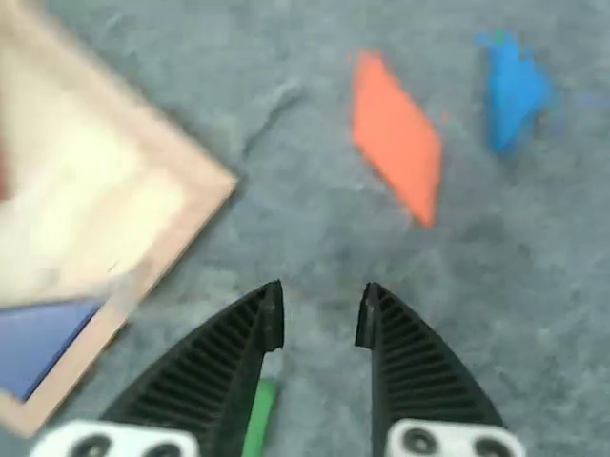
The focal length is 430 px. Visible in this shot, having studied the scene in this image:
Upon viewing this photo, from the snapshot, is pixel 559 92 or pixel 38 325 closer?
pixel 38 325

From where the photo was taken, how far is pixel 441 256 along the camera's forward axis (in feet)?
0.618

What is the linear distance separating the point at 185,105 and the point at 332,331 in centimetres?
11.0

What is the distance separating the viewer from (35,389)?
0.163 metres

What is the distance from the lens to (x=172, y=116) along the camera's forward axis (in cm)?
16.9

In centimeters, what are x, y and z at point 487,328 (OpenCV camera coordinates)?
(8.3, 4.7, 19.3)

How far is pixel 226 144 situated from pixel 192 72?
3.0cm

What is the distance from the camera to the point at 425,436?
0.074 meters

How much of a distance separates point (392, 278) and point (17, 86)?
0.537ft

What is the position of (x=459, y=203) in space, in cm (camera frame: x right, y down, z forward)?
(6.9, -0.9, 18.8)

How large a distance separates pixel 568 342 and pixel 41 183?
23.3 centimetres

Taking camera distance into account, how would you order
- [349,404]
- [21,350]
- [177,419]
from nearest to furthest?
[177,419] → [21,350] → [349,404]

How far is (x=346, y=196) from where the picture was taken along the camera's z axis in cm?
18.1

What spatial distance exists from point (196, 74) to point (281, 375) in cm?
12.7

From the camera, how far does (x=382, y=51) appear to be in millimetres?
179

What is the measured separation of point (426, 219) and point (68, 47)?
0.505 feet

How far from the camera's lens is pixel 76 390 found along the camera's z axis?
172 mm

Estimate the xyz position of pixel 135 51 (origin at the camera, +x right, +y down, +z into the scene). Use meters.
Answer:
(-0.063, -0.066, 0.166)

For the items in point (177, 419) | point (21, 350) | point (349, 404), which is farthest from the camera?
point (349, 404)

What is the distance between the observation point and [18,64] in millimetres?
159

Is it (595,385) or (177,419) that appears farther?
(595,385)

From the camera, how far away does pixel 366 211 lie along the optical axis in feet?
0.598
